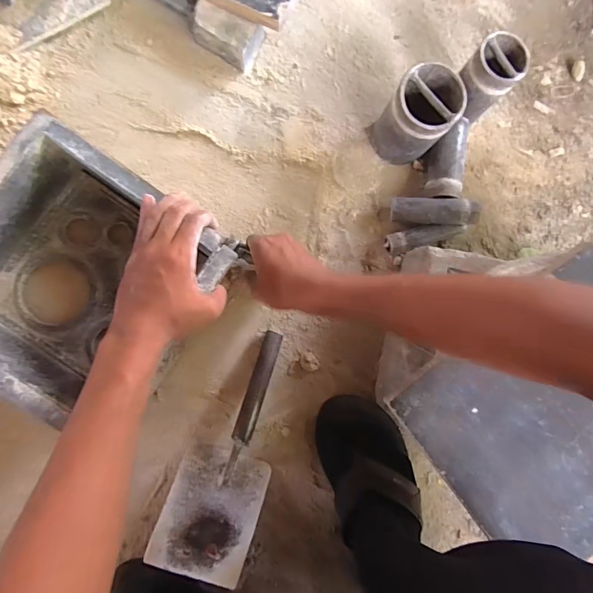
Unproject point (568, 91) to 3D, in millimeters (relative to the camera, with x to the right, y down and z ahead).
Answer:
(389, -293, 551)

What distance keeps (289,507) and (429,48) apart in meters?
0.641

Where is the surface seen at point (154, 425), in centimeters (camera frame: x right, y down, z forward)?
(-17.7, 16.1, 48.1)

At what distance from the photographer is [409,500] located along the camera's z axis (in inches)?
17.82

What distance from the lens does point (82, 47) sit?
0.483 metres

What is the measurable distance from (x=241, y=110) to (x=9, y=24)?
0.283m

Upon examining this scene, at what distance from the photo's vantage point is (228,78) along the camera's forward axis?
19.84 inches

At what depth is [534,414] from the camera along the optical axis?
35.5 centimetres

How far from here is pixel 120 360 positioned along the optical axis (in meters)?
0.319

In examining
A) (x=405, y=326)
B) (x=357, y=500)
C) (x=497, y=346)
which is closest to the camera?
(x=497, y=346)

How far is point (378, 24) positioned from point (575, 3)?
300 mm

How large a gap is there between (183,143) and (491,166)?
0.416 meters

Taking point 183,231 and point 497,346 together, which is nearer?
point 497,346

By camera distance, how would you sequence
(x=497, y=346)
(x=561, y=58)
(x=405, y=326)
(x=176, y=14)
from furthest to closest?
(x=561, y=58) → (x=176, y=14) → (x=405, y=326) → (x=497, y=346)

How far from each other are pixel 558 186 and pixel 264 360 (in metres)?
0.473

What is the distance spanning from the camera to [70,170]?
450 mm

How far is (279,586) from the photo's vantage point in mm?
498

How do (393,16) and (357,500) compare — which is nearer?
(357,500)

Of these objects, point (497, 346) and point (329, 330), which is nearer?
point (497, 346)

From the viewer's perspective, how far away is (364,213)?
20.22 inches

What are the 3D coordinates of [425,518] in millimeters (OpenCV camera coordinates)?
(175, 301, 521)

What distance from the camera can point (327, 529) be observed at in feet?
1.634

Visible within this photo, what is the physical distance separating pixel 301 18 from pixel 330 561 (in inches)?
28.08
